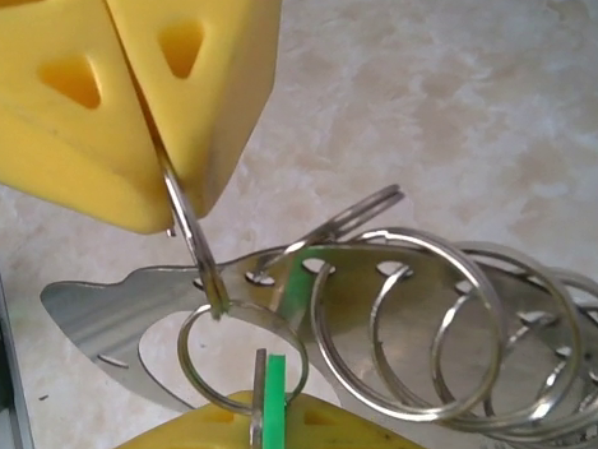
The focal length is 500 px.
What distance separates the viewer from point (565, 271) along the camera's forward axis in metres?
0.375

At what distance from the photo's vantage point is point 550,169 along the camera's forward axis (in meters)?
0.422

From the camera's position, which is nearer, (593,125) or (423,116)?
(593,125)

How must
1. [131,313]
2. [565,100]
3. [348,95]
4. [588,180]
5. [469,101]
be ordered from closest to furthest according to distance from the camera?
[131,313], [588,180], [565,100], [469,101], [348,95]

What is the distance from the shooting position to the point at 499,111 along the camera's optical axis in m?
0.468

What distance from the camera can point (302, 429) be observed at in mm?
76

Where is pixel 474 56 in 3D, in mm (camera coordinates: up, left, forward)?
(167, -175, 512)

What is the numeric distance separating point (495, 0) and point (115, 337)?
0.562m

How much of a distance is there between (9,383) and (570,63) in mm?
610

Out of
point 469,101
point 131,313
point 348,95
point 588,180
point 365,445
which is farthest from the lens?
point 348,95

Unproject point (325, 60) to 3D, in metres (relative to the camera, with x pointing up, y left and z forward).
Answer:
(0.186, -0.030, 0.576)

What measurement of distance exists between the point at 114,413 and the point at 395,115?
0.380m

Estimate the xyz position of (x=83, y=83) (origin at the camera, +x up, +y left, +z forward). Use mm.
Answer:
(15, 23, 53)

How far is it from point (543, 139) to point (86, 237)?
465 mm

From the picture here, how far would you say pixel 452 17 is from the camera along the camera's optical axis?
0.552 metres

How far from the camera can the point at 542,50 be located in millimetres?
490

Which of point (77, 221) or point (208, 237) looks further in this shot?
point (77, 221)

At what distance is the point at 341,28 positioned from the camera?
23.55 inches

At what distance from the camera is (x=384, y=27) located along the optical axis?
576mm

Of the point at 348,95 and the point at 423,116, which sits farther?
the point at 348,95

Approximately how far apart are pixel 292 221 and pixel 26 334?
29.9 cm

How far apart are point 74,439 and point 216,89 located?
454 mm

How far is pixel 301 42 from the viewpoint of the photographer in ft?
1.995
